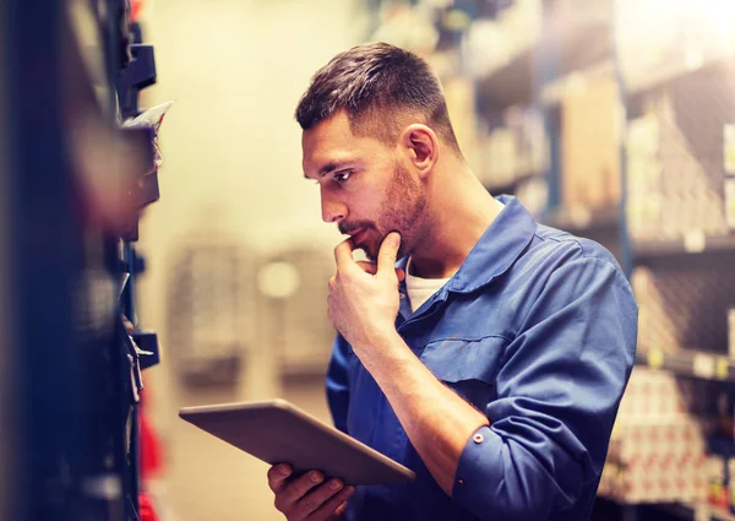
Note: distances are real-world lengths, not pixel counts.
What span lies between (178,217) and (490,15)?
349 cm

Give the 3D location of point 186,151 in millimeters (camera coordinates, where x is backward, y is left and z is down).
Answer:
(-7480, 1707, -1030)

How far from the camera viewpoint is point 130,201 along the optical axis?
115cm

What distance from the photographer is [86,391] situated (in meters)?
0.70

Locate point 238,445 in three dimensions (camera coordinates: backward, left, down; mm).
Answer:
(-1466, 239, 342)

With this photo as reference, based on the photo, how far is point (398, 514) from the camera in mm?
1625

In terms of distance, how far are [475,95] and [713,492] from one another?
9.88 ft

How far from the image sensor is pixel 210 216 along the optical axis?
24.6 feet

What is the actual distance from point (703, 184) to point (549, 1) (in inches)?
63.1

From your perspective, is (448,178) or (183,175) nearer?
(448,178)

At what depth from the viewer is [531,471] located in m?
1.38

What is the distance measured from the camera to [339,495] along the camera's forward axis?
1507 millimetres

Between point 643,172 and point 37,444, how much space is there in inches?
122

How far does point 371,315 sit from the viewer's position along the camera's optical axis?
156 centimetres

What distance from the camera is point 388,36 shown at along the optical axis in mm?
6047

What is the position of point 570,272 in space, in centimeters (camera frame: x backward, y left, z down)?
(-155, -40, 2)

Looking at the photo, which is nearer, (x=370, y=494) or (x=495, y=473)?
(x=495, y=473)

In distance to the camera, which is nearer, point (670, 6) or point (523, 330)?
point (523, 330)

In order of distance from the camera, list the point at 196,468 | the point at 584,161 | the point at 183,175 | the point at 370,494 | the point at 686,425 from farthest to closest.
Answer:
the point at 183,175 > the point at 196,468 > the point at 584,161 > the point at 686,425 > the point at 370,494

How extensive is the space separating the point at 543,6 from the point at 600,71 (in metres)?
0.69

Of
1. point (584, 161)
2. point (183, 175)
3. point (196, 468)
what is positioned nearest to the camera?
point (584, 161)

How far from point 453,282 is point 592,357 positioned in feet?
1.15

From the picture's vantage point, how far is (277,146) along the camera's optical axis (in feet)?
25.1
